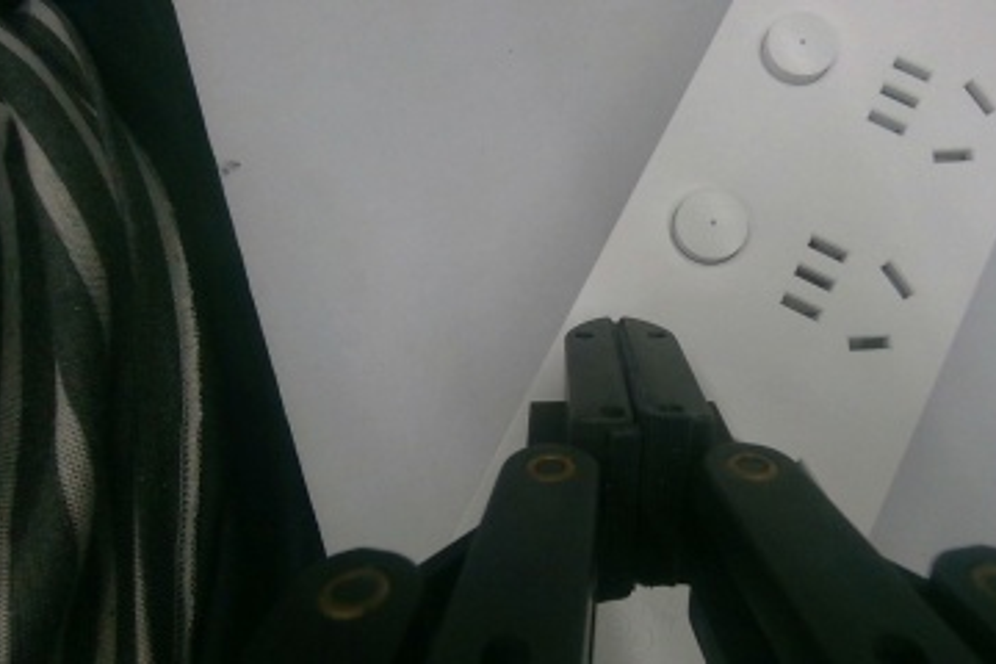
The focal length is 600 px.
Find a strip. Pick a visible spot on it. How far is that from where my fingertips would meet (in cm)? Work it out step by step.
Where the fingertips would meet: at (597, 366), depth ≈ 11.2 cm
Strip: at (820, 208), depth ≈ 11.8 cm
Ahead = object depth − fingertip depth = 11.8 − 11.2 = 0.6 cm
Right of the fingertips ≈ 4.5 cm
Down from the fingertips ≈ -3.1 cm
Straight-line distance = √(ahead² + right² + down²) = √(0.6² + 4.5² + (-3.1)²) = 5.5 cm
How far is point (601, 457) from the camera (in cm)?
7.4
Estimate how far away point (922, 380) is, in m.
0.11
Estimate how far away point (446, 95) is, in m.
0.16
